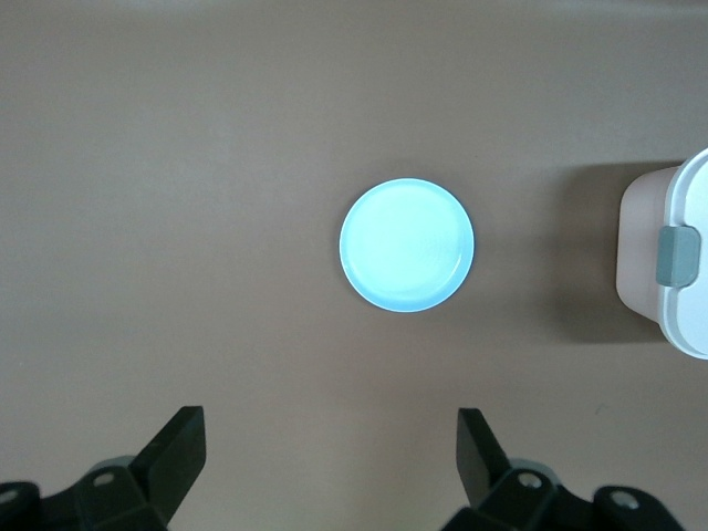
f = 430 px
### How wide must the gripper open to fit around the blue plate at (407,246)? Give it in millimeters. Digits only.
188

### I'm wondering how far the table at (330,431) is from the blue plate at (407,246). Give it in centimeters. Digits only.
30.8

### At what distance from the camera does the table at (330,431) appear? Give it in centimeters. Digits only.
65.7

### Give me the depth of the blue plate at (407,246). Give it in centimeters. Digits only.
61.0

